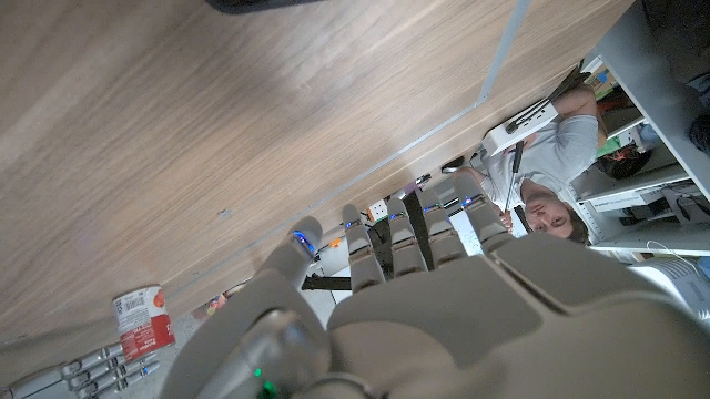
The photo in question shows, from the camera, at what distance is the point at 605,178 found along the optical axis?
106.7 centimetres

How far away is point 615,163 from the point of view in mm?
972

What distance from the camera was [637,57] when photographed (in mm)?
791

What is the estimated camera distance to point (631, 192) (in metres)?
0.914

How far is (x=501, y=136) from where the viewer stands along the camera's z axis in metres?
0.501

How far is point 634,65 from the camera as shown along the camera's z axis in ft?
2.602

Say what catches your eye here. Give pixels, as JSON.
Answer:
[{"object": "phone", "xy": [261, 4]}]
